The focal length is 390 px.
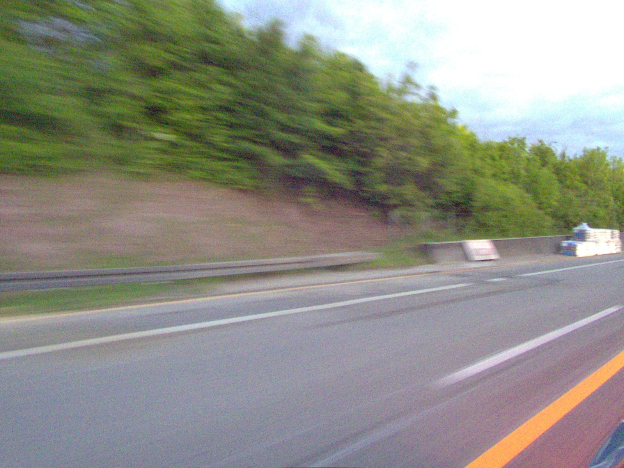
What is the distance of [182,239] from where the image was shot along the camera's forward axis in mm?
13623

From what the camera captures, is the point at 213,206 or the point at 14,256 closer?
the point at 14,256

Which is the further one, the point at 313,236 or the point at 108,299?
the point at 313,236

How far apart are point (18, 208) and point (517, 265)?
61.5 ft

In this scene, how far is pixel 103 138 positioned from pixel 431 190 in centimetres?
1819

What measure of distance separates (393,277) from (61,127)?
510 inches

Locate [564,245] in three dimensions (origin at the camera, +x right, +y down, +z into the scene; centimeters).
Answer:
(1663, 72, 2498)

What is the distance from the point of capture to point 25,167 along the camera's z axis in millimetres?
13649

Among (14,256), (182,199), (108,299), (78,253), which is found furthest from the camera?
(182,199)

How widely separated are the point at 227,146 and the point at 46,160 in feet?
23.4

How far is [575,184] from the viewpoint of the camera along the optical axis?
42812mm

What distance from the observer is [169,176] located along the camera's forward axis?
17.0 meters

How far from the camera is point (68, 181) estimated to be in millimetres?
14139

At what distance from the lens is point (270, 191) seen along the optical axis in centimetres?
1901

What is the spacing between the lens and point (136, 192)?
15.1 metres

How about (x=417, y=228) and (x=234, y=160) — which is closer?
(x=234, y=160)

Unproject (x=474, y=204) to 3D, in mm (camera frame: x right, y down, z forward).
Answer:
(9433, -1616, 22094)

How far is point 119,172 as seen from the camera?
15807 mm

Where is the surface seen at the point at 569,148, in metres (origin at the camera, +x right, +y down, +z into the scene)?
(34.45, -10.92, 50.55)

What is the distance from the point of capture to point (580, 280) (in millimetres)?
11833

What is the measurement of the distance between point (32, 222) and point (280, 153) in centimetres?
1129

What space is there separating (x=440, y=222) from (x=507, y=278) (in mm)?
12470

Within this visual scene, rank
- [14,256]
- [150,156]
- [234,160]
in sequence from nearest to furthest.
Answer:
[14,256], [150,156], [234,160]
